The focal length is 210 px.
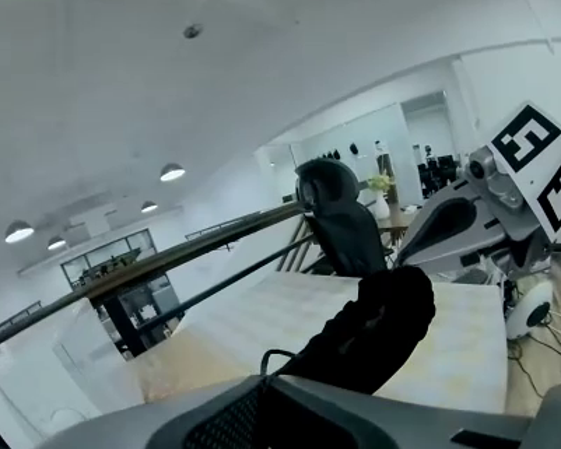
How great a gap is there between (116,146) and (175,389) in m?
4.75

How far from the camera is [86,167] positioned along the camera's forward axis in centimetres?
340.3

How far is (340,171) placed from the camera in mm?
639

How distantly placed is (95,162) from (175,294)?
478.5cm

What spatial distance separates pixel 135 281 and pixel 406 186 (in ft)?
16.21

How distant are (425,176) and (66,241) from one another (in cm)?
979.9

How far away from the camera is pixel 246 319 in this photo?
0.58 m

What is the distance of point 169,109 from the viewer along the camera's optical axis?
11.288ft

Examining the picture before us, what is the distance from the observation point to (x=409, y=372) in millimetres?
260

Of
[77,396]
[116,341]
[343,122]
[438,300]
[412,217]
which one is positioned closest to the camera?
[77,396]

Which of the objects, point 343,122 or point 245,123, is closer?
point 245,123

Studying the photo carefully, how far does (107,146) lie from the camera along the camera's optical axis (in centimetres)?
331.9

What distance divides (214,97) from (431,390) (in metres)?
4.66

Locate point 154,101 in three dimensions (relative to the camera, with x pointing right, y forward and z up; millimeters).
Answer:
(-1987, 3053, 2138)

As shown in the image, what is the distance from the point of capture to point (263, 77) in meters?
3.20

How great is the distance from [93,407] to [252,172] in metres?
4.60

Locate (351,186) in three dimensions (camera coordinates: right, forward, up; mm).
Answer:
(208, 624, 114)

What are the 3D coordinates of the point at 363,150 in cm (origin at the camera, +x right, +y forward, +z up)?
(181.5, 463.8, 167.9)

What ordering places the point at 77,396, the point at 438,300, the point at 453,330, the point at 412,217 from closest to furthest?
the point at 77,396
the point at 453,330
the point at 438,300
the point at 412,217

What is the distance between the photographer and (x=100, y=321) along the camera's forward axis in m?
0.33

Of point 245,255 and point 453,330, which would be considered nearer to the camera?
point 453,330

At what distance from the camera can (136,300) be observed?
5651 millimetres
